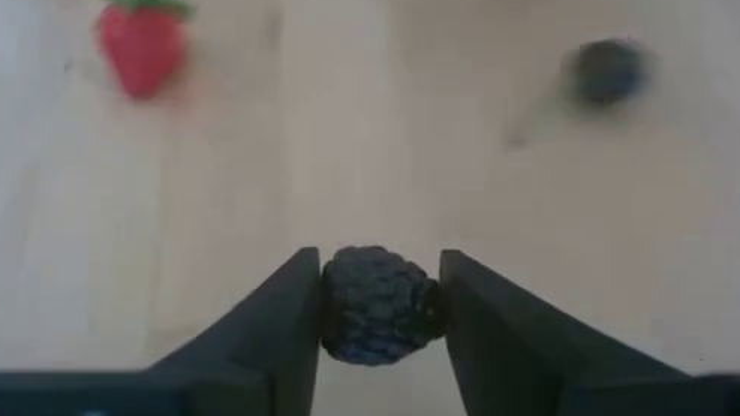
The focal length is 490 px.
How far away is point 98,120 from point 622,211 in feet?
0.640

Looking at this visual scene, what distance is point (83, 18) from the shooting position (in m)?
0.204

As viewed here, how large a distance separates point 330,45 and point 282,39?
0.021 meters

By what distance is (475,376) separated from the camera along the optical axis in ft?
0.280

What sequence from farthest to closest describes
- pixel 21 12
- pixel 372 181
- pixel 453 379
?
pixel 21 12 → pixel 372 181 → pixel 453 379

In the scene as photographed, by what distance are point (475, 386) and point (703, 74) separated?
0.592ft

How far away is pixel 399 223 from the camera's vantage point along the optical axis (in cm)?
16.6

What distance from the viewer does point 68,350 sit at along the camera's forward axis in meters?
0.144

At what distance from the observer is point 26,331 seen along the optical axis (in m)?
0.146

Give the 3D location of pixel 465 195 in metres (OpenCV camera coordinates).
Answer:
(0.033, -0.005, 0.172)

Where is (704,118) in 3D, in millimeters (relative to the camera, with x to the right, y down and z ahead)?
(125, -34, 188)

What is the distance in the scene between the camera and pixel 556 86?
0.637ft

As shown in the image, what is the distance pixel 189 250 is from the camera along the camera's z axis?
0.159 m

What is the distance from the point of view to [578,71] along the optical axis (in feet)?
0.603

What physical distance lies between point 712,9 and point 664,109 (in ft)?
0.210

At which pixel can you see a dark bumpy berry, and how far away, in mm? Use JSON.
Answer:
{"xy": [379, 309], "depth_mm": 98}

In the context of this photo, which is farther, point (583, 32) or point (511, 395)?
point (583, 32)

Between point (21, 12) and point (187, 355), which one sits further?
point (21, 12)
